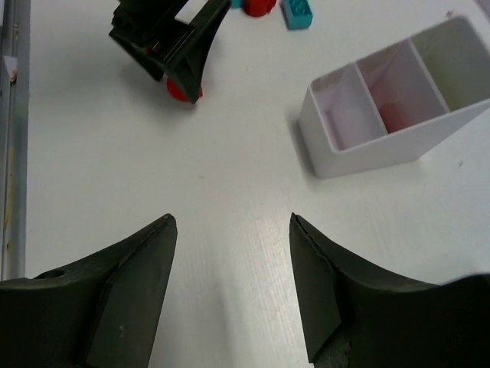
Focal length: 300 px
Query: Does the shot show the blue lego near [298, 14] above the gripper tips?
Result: Yes.
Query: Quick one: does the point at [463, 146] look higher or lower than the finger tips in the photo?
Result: In the photo, the point at [463, 146] appears higher than the finger tips.
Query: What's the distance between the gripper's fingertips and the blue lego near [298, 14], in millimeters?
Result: It's 407 mm.
